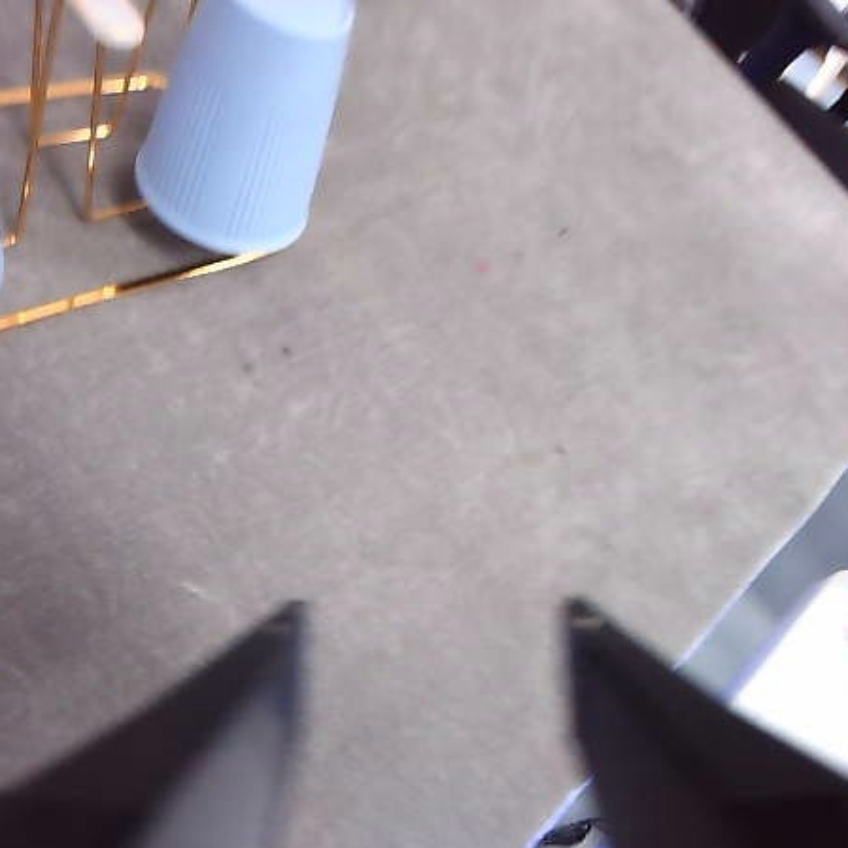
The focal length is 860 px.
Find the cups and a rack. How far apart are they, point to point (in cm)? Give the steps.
Cups: pixel (248, 114), depth ≈ 37.0 cm
Rack: pixel (61, 301), depth ≈ 40.4 cm
Gap in the image plane ≈ 12.1 cm
Depth gap = 40.4 - 37.0 = 3.4 cm
Distance = √(gap in the image plane² + depth gap²) = √(12.1² + 3.4²) = 12.6 cm
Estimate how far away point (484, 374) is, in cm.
49.9
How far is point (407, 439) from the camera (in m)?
0.450
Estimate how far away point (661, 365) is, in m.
0.572
